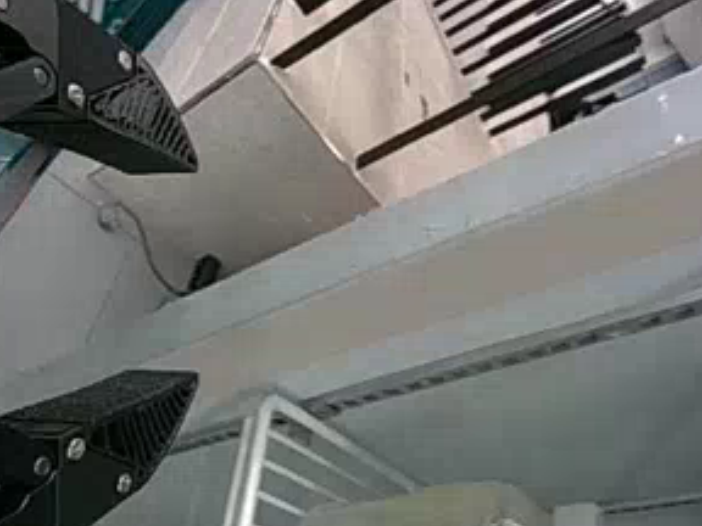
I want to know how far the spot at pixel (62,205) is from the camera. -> 116.8 centimetres
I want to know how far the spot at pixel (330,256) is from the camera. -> 25.6 centimetres
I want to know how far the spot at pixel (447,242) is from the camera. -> 21.8 centimetres
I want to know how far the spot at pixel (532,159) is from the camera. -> 21.2 centimetres
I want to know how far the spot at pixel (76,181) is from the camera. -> 122.6 centimetres
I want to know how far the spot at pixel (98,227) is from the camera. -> 122.6 centimetres
